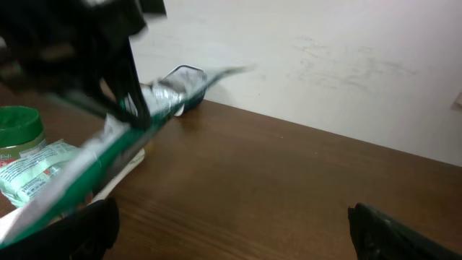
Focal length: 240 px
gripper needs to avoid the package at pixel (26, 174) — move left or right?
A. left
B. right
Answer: B. right
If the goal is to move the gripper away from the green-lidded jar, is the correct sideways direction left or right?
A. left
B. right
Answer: B. right
